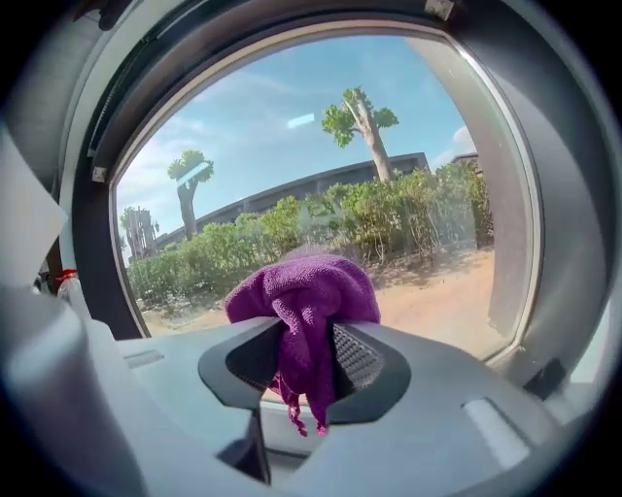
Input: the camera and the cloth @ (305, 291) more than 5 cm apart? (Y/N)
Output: Y.
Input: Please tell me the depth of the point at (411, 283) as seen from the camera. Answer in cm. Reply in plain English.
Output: The camera sees the point at (411, 283) at a depth of 78.2 cm.
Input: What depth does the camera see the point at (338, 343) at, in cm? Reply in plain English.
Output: Looking through the camera, the point at (338, 343) is about 7.9 cm away.
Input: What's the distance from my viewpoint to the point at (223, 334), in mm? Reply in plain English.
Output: The point at (223, 334) sits 60 mm from the camera.
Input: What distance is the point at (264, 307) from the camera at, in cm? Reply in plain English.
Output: The point at (264, 307) is at a depth of 9.9 cm.
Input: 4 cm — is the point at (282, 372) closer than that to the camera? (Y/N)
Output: N.
